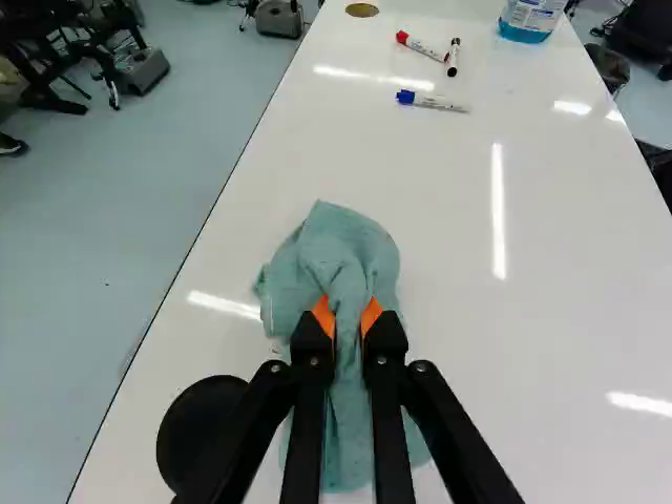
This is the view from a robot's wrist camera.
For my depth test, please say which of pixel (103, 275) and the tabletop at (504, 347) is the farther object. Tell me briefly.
Pixel (103, 275), by depth.
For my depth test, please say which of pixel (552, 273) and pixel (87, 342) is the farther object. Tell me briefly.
Pixel (87, 342), by depth.
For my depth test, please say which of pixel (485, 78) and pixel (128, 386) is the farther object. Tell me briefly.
Pixel (485, 78), by depth.
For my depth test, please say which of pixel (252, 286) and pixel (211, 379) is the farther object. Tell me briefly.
Pixel (252, 286), by depth.
